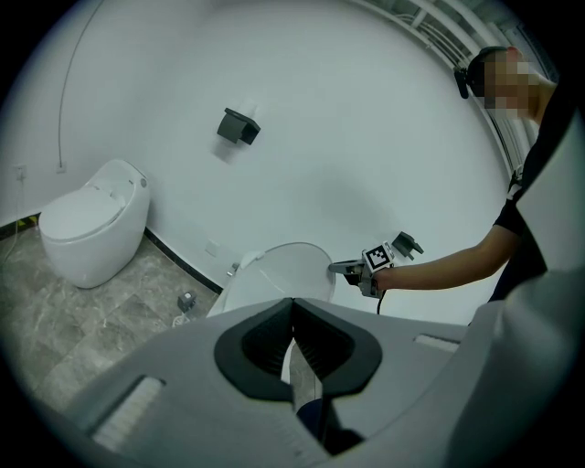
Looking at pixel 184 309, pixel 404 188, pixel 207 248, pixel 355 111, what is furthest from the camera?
pixel 207 248

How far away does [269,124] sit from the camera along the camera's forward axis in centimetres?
61.4

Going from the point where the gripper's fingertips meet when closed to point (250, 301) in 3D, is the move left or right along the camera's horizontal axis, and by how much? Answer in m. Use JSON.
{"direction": "left", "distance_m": 0.178}

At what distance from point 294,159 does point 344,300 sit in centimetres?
98.0

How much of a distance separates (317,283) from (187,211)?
0.905 meters

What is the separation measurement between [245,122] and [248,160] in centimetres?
19.6

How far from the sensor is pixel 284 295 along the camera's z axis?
1.687 ft

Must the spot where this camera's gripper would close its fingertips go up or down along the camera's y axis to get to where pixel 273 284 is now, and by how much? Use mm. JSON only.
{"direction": "down", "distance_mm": 151}

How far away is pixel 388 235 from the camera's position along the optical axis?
0.756 m

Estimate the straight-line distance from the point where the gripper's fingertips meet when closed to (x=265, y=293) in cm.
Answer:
46.0

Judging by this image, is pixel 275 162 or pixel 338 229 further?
pixel 338 229

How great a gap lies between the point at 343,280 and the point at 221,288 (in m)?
0.885

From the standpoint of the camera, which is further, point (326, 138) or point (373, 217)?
point (373, 217)

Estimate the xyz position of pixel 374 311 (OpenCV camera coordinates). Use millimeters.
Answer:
(659, 647, 939)

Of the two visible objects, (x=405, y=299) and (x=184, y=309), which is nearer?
(x=184, y=309)

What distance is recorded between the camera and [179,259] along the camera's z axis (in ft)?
2.930

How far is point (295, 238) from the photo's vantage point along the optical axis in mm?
789

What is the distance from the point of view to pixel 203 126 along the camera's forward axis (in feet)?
2.037

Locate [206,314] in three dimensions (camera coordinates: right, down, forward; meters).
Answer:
(-0.592, 0.566, 0.766)

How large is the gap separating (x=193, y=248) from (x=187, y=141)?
72.1 cm

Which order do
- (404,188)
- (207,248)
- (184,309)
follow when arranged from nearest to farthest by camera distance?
(184,309) < (404,188) < (207,248)

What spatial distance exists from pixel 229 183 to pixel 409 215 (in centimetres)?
109.5

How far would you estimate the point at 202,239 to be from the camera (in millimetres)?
834

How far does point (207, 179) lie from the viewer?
0.718 meters

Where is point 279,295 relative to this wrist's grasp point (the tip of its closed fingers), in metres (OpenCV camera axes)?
(-0.063, 0.199, 0.404)

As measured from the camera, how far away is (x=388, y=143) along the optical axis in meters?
0.601

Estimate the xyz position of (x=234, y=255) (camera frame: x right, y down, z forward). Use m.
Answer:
(-0.380, 0.153, 0.847)
